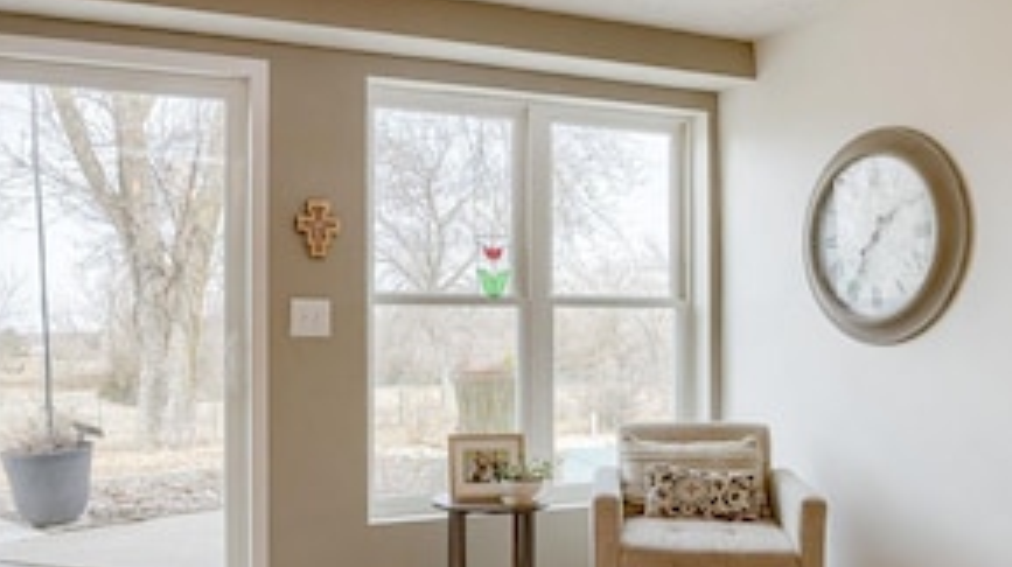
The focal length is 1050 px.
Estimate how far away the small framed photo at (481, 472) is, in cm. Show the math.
Opposite edges: (447, 458), (523, 458)
Physical size ≈ 26.8 cm
Size in pixels = 523 - 447 = 76 px
Distance from the camera = focal length · physical size / size in pixels = 1050 · 26.8 / 76 = 370.3 cm
